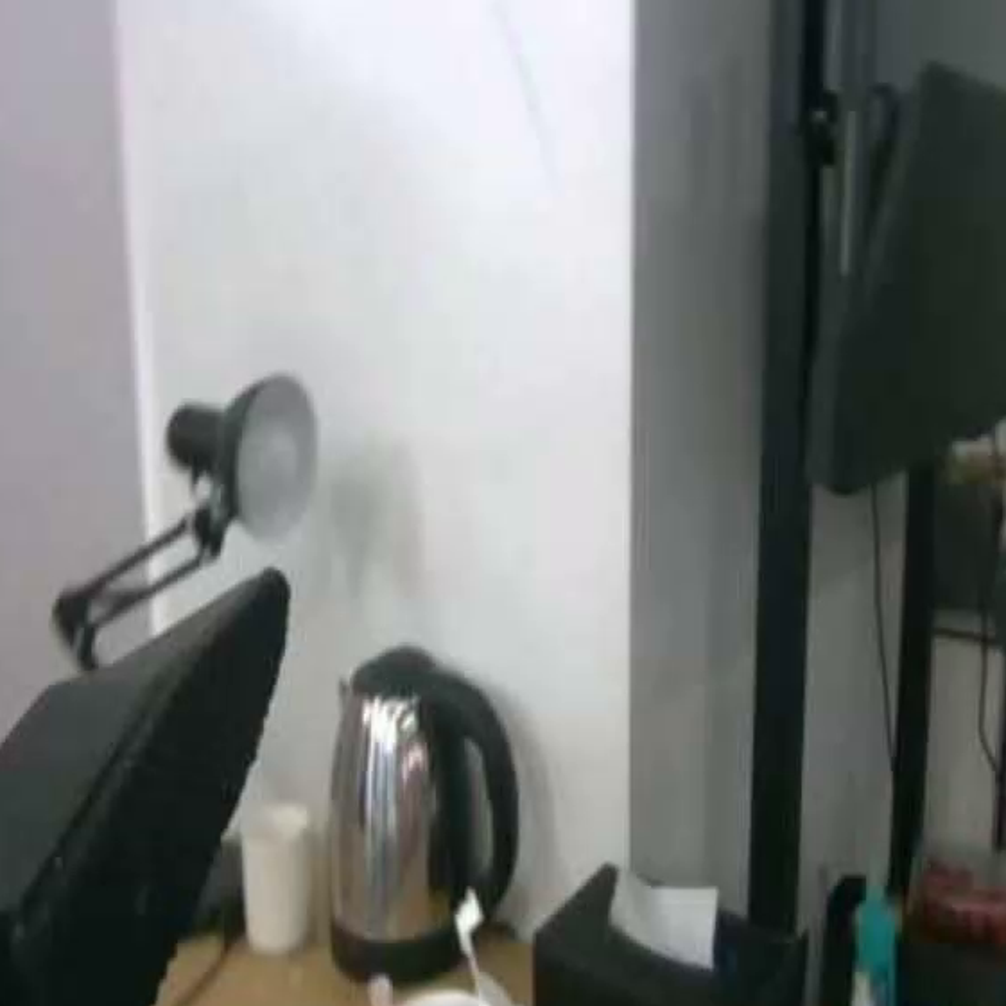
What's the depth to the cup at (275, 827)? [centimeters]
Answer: 90.7 cm, roughly.
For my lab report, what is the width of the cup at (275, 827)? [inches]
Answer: It measures about 2.7 in.
